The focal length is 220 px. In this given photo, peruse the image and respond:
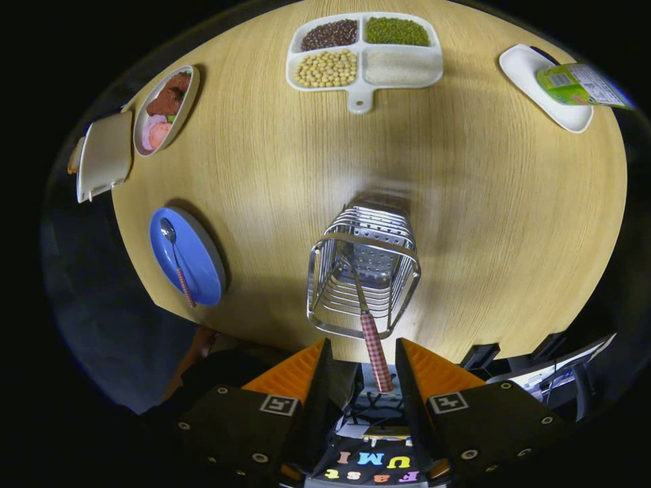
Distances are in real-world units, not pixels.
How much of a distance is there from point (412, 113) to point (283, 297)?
1.060ft

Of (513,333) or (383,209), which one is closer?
(383,209)

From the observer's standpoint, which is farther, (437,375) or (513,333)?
(513,333)

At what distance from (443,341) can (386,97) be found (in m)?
0.386

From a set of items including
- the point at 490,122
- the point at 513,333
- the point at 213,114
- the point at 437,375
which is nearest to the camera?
the point at 437,375

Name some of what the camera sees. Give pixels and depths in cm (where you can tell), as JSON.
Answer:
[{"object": "wire cutlery holder", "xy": [363, 271]}, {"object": "red checked handle", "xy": [375, 352], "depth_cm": 16.3}, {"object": "round wooden table", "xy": [500, 224], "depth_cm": 18.0}, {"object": "blue plate", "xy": [201, 261], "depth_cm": 34.8}, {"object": "green packet", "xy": [581, 85]}, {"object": "beige lid", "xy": [105, 153]}]

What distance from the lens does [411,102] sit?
0.499 feet

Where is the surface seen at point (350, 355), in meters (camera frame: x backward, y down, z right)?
(-0.370, 0.241, 0.040)

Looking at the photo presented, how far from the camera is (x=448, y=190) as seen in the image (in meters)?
0.185

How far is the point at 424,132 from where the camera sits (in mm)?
165

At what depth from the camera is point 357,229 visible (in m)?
0.159

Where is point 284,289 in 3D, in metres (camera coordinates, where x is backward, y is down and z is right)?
(-0.324, 0.077, -0.063)

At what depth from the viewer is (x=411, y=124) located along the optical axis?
0.540 feet

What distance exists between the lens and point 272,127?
206 mm

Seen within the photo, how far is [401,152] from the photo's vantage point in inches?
7.16

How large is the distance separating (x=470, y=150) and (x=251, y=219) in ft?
0.870

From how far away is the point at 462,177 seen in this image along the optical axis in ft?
0.570

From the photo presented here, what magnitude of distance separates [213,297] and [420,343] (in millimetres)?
375
